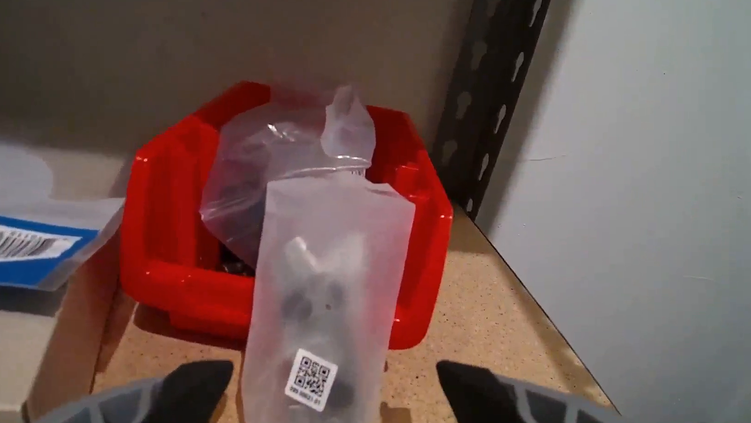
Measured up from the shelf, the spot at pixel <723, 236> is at 0 mm.
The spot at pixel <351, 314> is 44 mm above the shelf.
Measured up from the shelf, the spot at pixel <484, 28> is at 131 mm.
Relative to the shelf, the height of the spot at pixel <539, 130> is 66 mm.
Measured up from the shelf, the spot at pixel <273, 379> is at 20 mm.
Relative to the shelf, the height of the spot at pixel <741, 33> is 201 mm.
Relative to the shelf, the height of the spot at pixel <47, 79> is 47 mm.
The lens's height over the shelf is 126 mm.
